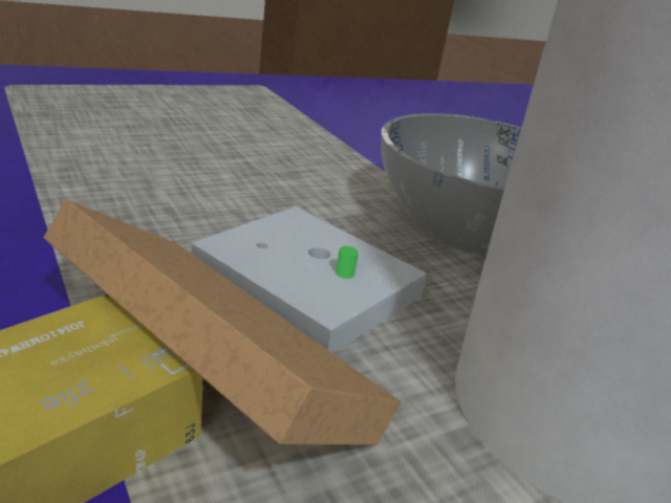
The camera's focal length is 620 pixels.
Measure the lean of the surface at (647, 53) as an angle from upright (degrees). 0
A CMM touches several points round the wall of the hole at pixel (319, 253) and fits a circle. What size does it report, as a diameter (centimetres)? 1.3
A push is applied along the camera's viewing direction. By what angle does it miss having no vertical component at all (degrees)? 29
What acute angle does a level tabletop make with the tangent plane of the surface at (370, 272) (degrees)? 0
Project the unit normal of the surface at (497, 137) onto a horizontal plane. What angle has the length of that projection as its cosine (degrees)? 14
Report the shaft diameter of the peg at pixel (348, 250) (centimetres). 1.1
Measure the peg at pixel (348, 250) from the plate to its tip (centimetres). 1.4
